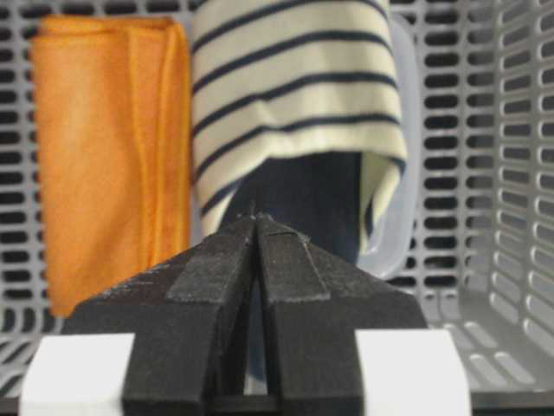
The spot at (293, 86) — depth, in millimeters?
280 millimeters.
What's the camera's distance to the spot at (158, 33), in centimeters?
30.0 centimeters.
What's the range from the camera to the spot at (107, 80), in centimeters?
30.6 centimeters.
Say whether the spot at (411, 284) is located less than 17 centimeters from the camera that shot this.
No.
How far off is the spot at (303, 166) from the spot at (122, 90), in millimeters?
109 millimeters.
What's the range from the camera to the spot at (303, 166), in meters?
0.310 meters.
